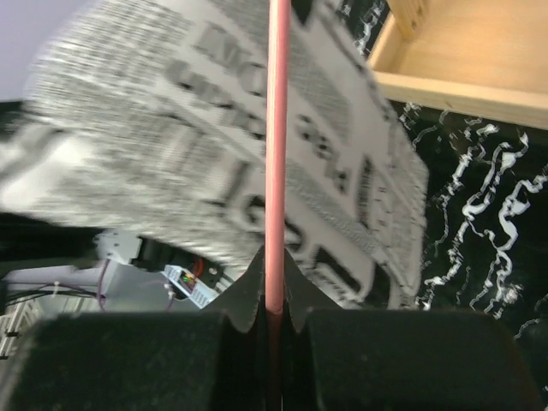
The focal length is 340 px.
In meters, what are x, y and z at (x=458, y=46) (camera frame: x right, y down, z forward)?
(0.260, -0.233, 0.476)

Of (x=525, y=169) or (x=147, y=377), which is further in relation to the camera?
(x=525, y=169)

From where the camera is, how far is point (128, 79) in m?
0.126

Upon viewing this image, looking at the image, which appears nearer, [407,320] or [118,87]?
[407,320]

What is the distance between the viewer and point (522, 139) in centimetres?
41.1

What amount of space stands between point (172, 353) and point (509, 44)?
564 mm

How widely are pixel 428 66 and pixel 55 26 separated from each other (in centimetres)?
69.7

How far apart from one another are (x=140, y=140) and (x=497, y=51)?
19.83 inches

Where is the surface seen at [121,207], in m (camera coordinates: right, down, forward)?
(-0.061, -0.001, 0.130)

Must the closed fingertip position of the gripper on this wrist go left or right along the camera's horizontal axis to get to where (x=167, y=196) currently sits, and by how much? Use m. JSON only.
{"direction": "left", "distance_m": 0.044}

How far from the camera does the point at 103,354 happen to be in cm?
3.1

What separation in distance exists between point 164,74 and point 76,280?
2.943ft

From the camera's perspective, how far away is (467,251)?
0.421 metres

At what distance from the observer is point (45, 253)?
0.527 ft

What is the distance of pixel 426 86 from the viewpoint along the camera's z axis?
0.444 m

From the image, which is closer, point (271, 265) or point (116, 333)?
point (116, 333)

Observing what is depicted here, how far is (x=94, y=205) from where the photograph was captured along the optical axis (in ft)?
0.417

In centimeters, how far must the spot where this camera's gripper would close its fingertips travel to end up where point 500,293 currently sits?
36.7

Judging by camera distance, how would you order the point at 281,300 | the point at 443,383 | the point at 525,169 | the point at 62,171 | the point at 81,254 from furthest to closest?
the point at 525,169 → the point at 81,254 → the point at 62,171 → the point at 281,300 → the point at 443,383

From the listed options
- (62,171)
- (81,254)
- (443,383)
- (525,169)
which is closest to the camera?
(443,383)

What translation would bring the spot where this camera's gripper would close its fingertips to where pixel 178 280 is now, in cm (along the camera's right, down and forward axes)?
(-21.1, 13.4, 57.2)

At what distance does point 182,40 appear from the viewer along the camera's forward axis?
138 mm

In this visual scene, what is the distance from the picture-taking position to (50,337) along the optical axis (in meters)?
0.032

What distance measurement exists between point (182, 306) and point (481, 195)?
576 millimetres

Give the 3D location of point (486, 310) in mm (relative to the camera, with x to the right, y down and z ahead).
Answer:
(249, 121, 395)

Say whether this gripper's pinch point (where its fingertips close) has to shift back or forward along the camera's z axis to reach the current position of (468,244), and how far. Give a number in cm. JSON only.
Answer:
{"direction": "forward", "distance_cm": 27.2}

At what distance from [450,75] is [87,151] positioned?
1.649ft
